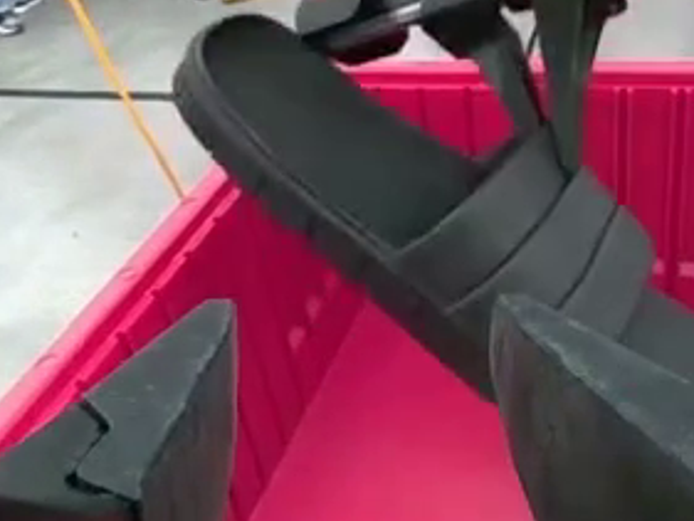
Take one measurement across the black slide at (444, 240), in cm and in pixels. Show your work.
Physical span: about 9.0 cm
Edges: (386, 306), (543, 128)
Apparent span = sqrt((543 - 386)^2 + (306 - 128)^2) = 237 px
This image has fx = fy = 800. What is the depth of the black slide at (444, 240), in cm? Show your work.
Distance from the camera = focal length * physical span / apparent span = 800 * 9.0 / 237 = 30.4 cm
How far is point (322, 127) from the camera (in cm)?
33.3
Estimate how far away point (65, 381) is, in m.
0.35
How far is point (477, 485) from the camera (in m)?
0.49
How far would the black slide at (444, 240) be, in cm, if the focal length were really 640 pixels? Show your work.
Distance from the camera = focal length * physical span / apparent span = 640 * 9.0 / 237 = 24.3 cm
